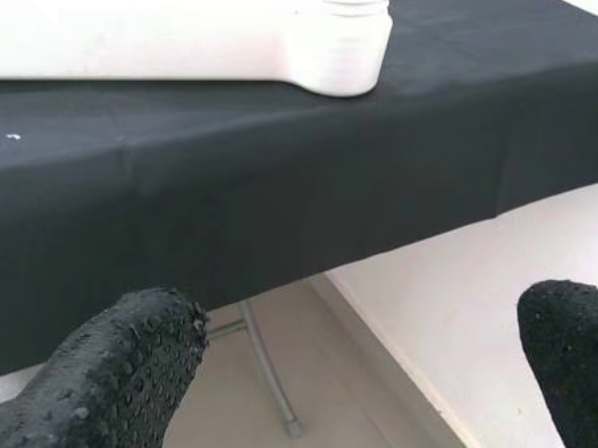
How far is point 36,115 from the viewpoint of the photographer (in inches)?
10.18

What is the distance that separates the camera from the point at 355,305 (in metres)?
0.930

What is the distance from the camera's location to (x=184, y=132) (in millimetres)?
261

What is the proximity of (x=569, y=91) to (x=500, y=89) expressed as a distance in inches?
2.80

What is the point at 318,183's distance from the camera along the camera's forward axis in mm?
306

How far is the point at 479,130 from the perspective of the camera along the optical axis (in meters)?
0.355

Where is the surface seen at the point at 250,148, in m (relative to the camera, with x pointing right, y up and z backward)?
(-0.024, 0.038, -0.277)

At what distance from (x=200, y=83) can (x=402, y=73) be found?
0.121 metres

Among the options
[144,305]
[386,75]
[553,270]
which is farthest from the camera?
[553,270]

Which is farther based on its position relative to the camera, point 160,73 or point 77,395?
point 160,73

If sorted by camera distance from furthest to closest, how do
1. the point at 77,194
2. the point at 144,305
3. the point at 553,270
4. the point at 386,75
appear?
the point at 553,270
the point at 386,75
the point at 77,194
the point at 144,305

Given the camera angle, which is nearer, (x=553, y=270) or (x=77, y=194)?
(x=77, y=194)

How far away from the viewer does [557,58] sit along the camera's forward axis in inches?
14.98

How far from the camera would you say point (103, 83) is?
11.20 inches

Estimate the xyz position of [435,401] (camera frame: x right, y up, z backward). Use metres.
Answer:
(0.217, -0.281, -0.825)

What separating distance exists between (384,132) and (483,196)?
0.380 ft

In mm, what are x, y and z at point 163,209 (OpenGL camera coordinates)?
(-66, 7, -266)

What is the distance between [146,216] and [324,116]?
0.350ft

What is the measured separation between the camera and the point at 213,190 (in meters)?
0.274

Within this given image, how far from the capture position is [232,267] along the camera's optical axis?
0.997 feet

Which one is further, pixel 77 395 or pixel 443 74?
pixel 443 74

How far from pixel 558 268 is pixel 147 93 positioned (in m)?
0.466
